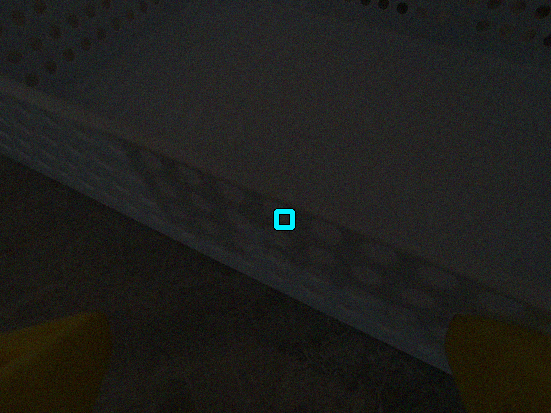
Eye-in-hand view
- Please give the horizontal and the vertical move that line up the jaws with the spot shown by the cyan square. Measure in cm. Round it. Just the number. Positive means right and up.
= +0, +3
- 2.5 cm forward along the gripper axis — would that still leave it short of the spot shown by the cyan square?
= Nope
